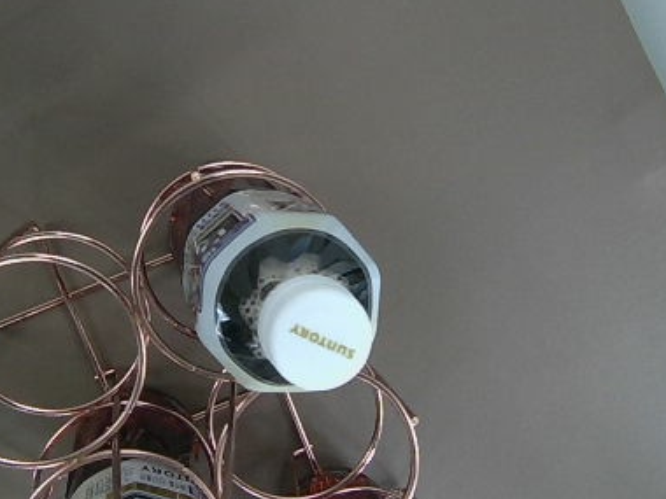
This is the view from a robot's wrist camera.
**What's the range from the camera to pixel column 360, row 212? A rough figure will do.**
It's 44 centimeters away.

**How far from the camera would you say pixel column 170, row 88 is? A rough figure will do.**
I'd say 42 centimeters.

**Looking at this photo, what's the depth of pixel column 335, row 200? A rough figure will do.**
Estimated at 44 centimeters.

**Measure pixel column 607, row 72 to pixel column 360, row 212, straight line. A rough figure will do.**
roughly 16 centimeters

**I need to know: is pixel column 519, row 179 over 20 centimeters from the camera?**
Yes.

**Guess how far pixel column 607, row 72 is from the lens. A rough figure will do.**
The camera is 46 centimeters from pixel column 607, row 72.

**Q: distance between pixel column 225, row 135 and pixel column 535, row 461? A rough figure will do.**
Around 26 centimeters, point to point.

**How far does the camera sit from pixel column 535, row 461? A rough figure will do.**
49 centimeters from the camera.

